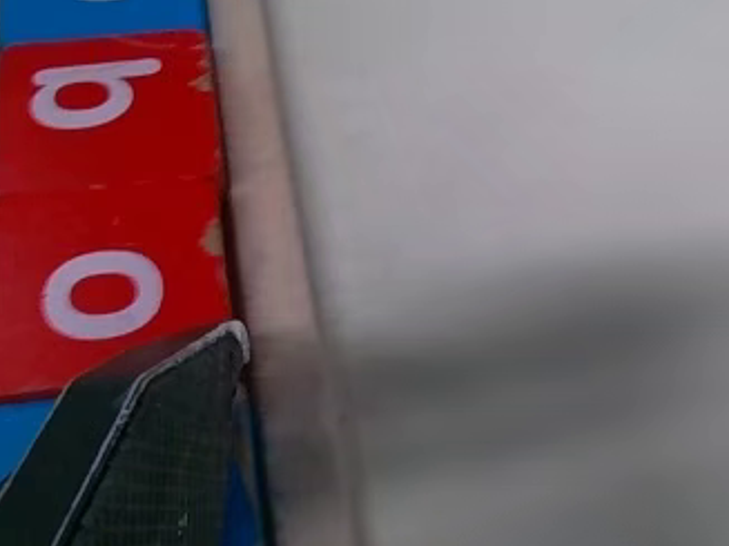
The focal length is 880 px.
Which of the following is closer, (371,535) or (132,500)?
(132,500)

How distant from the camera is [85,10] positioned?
0.14 metres

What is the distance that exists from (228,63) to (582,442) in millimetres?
83

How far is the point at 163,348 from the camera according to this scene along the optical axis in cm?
8.7

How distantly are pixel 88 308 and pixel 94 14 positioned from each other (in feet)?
0.18

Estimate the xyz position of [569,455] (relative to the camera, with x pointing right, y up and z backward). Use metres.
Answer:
(0.028, -0.025, -0.116)

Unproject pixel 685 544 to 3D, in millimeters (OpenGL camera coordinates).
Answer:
(42, -35, -109)

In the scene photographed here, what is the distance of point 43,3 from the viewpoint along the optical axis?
0.14 meters

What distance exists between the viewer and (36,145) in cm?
12.7

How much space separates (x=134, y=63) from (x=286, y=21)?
0.113 ft

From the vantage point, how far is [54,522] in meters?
0.06

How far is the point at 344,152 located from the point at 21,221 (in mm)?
50

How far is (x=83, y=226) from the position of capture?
11.9 cm

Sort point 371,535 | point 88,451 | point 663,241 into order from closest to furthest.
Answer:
point 88,451, point 371,535, point 663,241

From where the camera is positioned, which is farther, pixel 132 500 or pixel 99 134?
pixel 99 134

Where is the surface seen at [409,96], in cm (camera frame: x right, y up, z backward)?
(0.8, 3.0, -15.3)

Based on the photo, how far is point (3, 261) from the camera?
115 millimetres

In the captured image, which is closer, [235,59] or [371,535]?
[371,535]

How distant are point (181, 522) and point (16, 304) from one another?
0.04 m

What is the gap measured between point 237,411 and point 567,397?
0.04 m

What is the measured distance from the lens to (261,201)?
0.435ft

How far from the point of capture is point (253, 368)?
11.6 centimetres

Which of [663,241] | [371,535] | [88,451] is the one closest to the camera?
[88,451]
